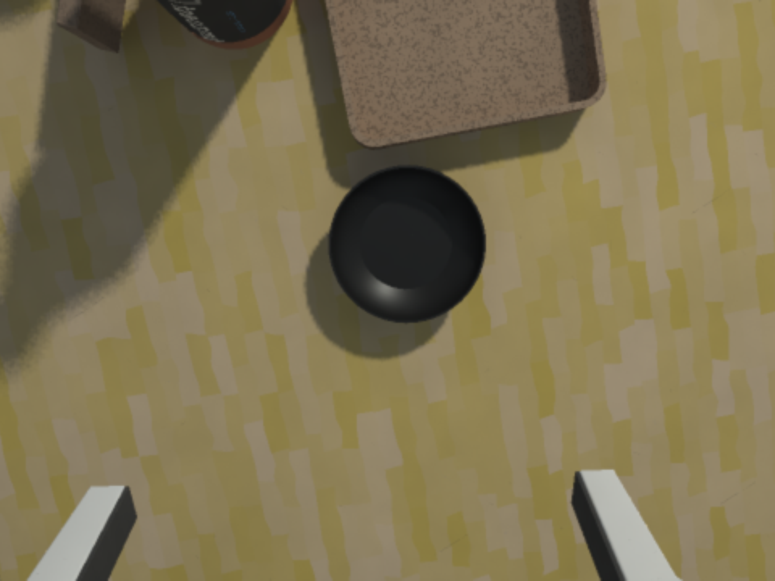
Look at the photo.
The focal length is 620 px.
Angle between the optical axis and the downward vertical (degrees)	8°
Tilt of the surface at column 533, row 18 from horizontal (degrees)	0°
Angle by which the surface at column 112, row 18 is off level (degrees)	90°
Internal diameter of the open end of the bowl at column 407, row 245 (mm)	81 mm
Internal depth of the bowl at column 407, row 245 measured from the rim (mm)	16 mm
